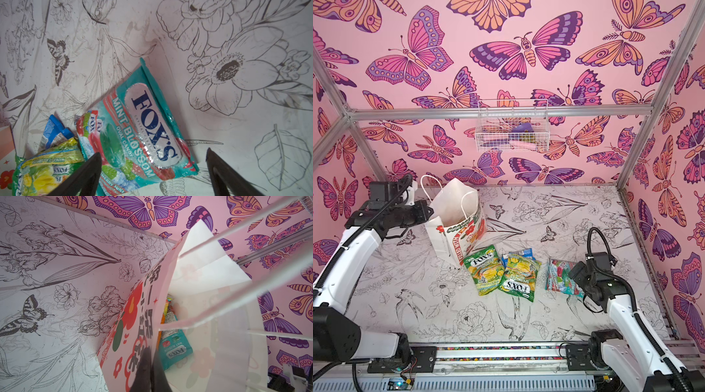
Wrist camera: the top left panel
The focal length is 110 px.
Shift the hand to face the Mint Blossom packet at [143, 128]: how much over and up or down?
I'd say 9 millimeters to the left and 1 millimeter up.
How far away from the viewer does the Mint Blossom packet at [143, 128] sit?
I'd say 123 millimeters.
